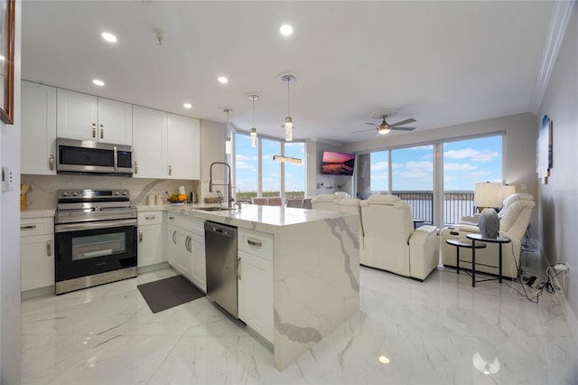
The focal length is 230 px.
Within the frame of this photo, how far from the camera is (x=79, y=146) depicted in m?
2.76

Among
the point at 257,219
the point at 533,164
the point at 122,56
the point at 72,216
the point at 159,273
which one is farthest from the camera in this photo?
the point at 533,164

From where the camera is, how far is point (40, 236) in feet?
7.93

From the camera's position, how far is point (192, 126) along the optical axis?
12.4 feet

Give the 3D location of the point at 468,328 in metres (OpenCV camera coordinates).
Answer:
(1.40, 1.06, 1.80)

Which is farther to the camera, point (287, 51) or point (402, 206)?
point (402, 206)

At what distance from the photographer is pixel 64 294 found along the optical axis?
2.50 m

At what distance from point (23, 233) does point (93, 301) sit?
38.8 inches

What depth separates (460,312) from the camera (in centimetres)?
203

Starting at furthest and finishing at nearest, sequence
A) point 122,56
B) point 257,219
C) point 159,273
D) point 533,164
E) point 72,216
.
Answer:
1. point 533,164
2. point 159,273
3. point 72,216
4. point 122,56
5. point 257,219

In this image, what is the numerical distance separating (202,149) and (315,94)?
2.06 metres

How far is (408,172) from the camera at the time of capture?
20.2ft

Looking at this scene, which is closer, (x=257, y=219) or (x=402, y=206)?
(x=257, y=219)

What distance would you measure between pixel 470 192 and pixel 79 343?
22.7ft

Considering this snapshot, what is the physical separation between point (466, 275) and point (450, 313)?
3.92 ft

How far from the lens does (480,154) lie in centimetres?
511

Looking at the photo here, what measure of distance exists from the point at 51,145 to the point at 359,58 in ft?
11.8

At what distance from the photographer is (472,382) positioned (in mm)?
1303

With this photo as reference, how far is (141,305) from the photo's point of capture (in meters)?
2.25

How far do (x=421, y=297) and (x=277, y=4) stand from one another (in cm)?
286

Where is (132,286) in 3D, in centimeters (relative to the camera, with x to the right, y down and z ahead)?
(-183, 110, 268)

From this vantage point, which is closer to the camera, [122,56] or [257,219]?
[257,219]

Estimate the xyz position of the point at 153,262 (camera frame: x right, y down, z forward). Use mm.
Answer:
(-1863, 959, 3146)
